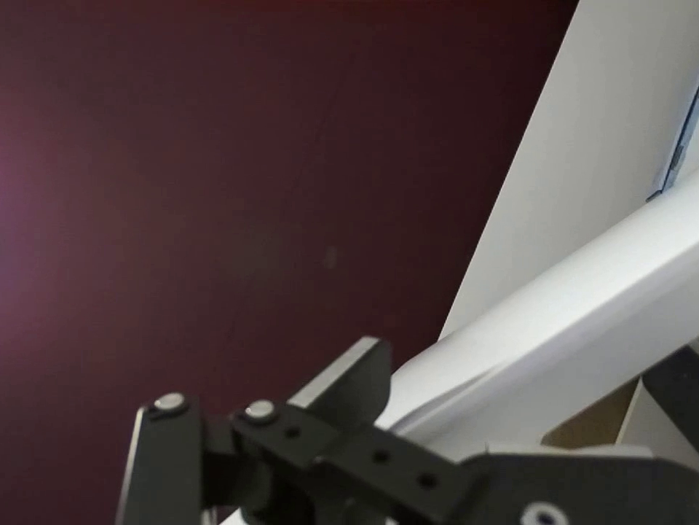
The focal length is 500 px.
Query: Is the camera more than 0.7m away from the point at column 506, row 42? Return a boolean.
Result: True
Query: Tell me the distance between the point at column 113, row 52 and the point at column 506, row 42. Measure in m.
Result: 1.2m.
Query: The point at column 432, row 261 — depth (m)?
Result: 1.5m.
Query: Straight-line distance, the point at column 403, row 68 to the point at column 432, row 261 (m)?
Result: 0.6m.
